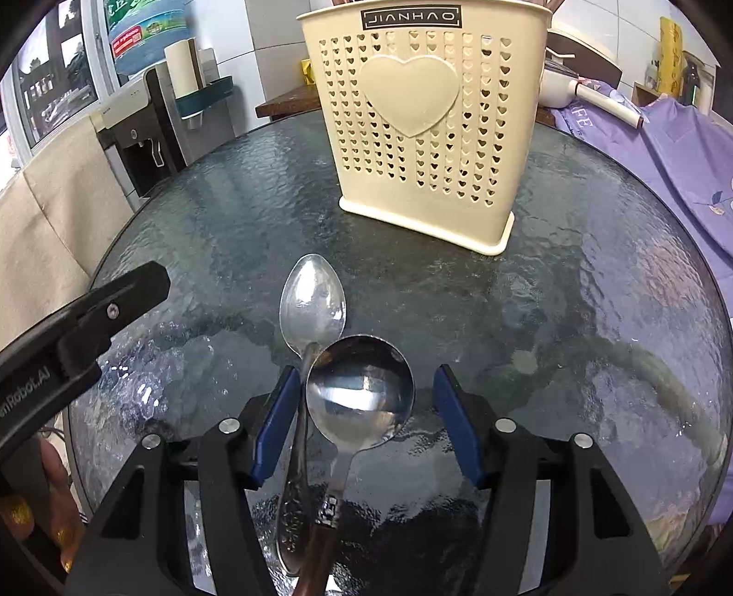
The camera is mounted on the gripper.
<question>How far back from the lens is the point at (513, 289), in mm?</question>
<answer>158</answer>
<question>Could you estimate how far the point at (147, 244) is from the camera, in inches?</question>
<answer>9.4</answer>
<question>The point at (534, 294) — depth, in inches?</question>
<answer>6.1</answer>
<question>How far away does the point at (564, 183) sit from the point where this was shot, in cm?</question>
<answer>24.1</answer>
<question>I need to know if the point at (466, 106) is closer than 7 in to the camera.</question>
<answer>yep</answer>
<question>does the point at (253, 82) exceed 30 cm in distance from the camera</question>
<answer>yep</answer>
